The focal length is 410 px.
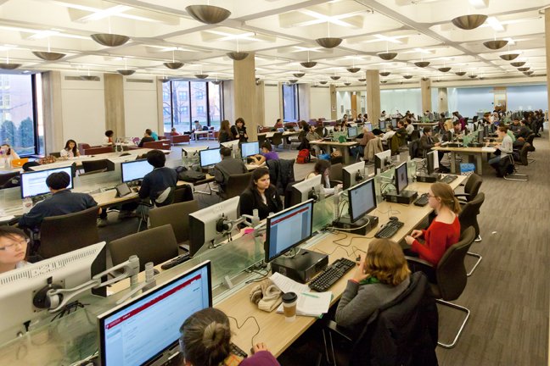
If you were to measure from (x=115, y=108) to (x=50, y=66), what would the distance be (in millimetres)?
3359

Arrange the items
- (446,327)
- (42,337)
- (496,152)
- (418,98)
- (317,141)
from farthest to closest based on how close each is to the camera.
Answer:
(418,98) > (317,141) > (496,152) > (446,327) > (42,337)

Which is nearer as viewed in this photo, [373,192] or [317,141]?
[373,192]

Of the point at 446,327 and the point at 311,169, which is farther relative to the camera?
the point at 311,169

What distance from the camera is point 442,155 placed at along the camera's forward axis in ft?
37.1

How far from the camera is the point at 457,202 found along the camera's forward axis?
3568 millimetres

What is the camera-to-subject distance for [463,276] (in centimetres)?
320

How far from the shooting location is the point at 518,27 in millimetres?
10195

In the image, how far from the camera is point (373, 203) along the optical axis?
13.9 ft

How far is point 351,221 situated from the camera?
3.83 meters

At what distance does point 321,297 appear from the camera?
2545 millimetres

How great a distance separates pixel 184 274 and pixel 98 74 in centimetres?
1698

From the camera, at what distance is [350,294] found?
239 centimetres

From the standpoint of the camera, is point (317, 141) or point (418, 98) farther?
point (418, 98)

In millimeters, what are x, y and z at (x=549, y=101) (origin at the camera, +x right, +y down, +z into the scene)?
(4430, -1321, 6660)

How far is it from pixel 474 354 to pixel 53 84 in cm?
1636

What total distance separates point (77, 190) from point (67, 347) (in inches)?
189

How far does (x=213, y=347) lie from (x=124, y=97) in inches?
718

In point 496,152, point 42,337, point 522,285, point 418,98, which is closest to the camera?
point 42,337

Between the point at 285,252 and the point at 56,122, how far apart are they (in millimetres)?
15099

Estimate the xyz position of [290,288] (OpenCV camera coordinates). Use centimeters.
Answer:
(10, 68, 266)

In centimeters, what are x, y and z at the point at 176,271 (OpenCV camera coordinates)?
(-56, 51, 237)

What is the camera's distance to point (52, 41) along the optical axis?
403 inches
